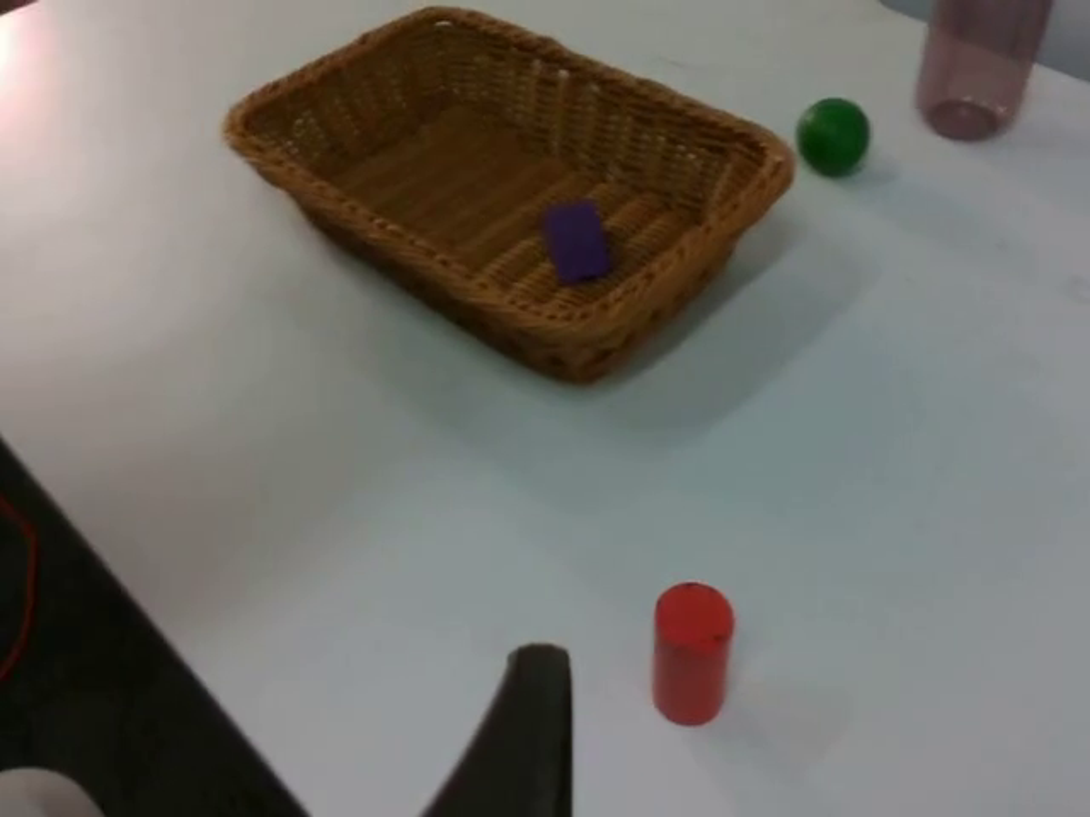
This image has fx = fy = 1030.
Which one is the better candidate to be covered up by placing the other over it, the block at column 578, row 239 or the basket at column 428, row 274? The block.
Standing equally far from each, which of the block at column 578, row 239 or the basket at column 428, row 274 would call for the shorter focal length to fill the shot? The basket.
